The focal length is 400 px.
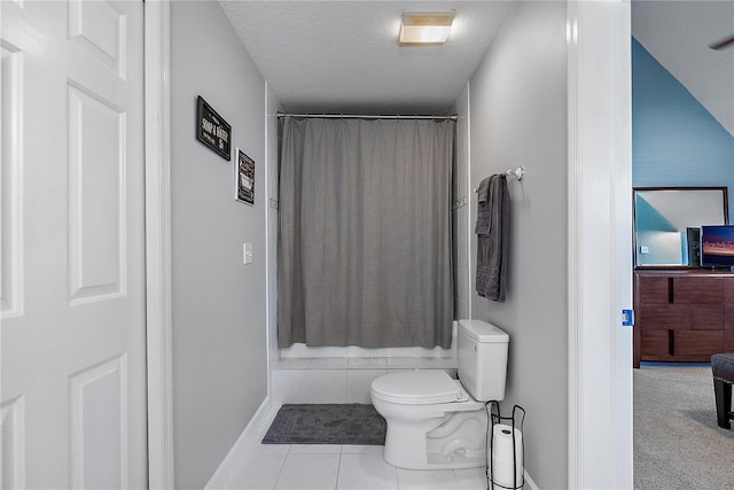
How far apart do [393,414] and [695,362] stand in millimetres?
3257

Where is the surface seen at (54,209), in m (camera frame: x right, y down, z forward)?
(-0.78, -0.09, 1.00)

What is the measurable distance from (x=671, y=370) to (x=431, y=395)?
2837 millimetres

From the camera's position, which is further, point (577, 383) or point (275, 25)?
point (275, 25)

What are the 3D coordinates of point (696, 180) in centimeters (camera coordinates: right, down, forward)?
(320, -62, 390)

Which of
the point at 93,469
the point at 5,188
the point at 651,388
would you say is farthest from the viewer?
the point at 651,388

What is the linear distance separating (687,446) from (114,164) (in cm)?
303

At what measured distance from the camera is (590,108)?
4.48 ft

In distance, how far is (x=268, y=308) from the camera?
2.87 meters

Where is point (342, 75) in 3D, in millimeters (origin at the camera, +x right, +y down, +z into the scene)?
(-166, -1143, 2707)

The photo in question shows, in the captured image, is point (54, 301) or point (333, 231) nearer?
point (54, 301)

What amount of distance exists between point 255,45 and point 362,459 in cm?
238

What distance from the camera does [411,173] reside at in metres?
3.27

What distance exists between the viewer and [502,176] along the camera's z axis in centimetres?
199

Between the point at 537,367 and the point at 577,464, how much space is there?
395 mm

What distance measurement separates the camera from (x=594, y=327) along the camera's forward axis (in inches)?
53.7

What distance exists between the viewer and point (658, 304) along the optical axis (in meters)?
3.64

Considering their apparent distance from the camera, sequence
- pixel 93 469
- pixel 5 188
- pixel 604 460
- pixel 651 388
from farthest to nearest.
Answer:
pixel 651 388, pixel 604 460, pixel 93 469, pixel 5 188

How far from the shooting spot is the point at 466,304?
2902 millimetres

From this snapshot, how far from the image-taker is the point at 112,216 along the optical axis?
122 cm

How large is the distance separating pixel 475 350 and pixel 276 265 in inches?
69.7

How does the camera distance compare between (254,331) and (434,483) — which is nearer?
(434,483)

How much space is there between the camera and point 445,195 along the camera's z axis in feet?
10.7
